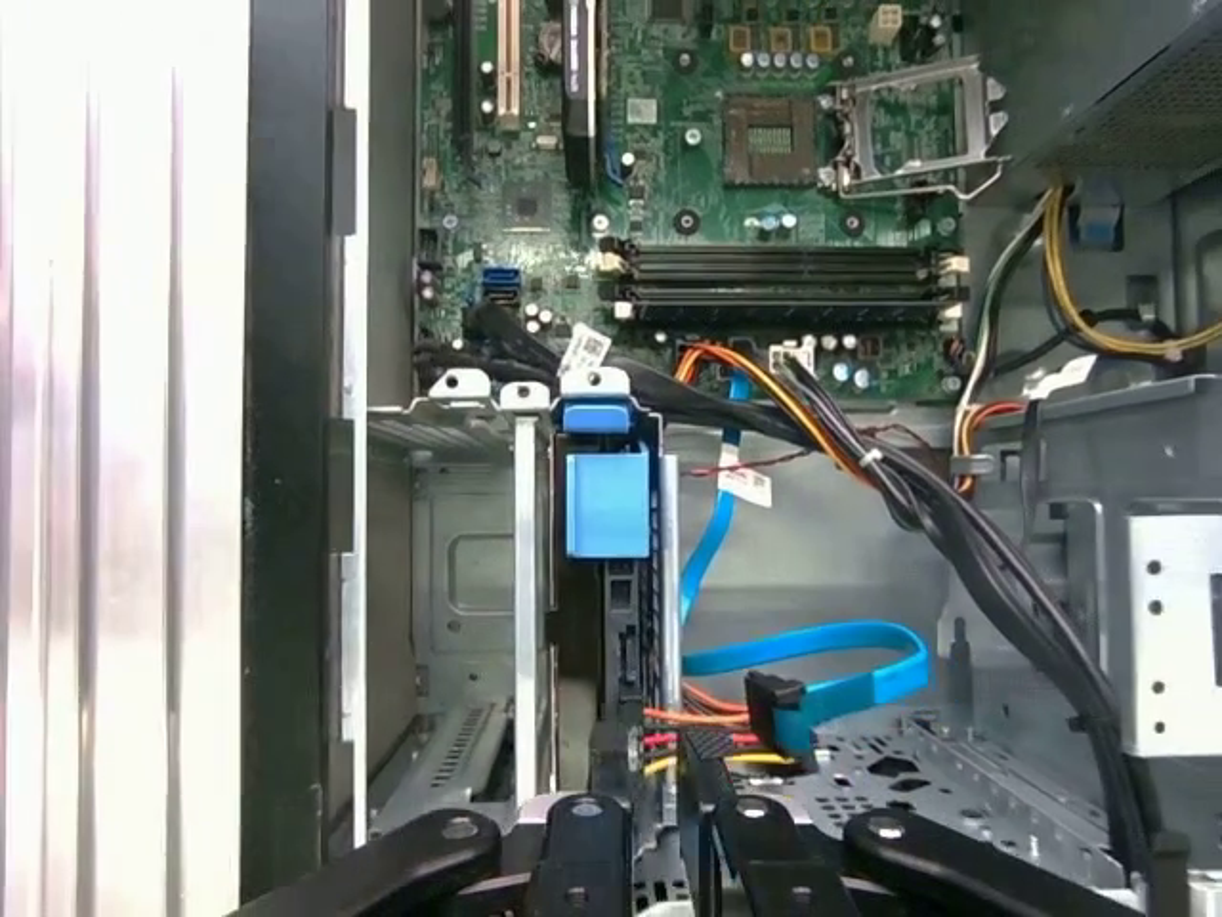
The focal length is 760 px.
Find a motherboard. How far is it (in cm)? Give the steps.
Position in the image: (634, 157)
Edge pixels: (421, 200), (957, 200)
Apparent size = 957 - 421 = 536 px
True size ~ 24.2 cm
Distance = focal length * true size / apparent size = 760 * 24.2 / 536 = 34.3 cm
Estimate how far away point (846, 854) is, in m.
0.103
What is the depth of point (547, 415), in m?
0.197
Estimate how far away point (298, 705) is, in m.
0.172
